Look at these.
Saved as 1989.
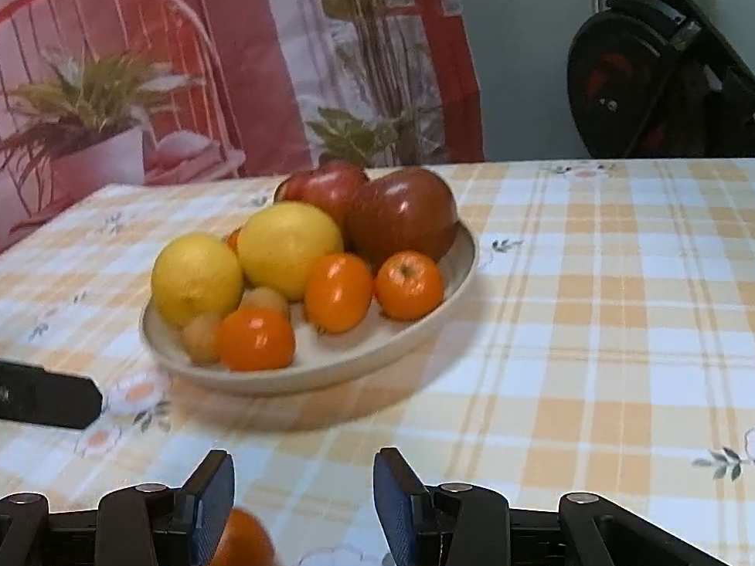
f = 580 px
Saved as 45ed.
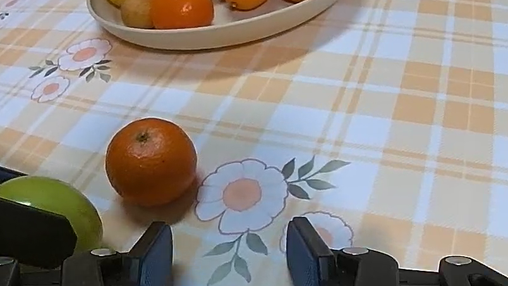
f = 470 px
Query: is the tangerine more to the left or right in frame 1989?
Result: left
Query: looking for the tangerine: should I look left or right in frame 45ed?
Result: left
